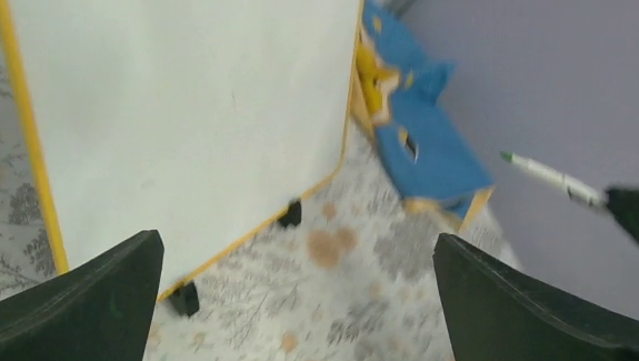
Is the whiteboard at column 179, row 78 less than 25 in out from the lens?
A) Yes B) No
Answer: A)
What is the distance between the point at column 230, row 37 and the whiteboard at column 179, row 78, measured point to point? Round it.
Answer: 2 in
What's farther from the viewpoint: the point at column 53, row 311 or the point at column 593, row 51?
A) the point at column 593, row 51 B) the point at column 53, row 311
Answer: A)
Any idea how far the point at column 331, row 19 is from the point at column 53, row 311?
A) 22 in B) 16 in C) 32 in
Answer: B)
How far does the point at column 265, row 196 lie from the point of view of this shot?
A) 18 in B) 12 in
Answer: A)
